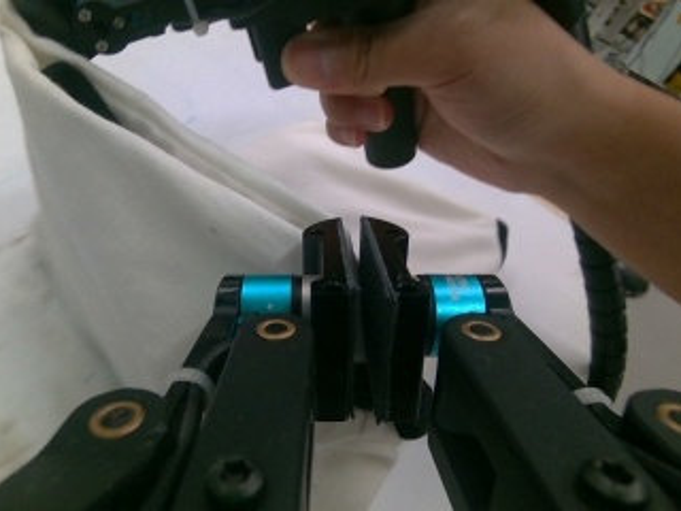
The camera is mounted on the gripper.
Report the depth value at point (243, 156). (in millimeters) about 316mm
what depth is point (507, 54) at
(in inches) about 5.7in
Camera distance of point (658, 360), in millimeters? about 332mm
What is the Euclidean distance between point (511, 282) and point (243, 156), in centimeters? about 20.6cm
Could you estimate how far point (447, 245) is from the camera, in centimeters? about 31.9cm
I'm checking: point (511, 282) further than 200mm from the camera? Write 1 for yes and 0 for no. 1
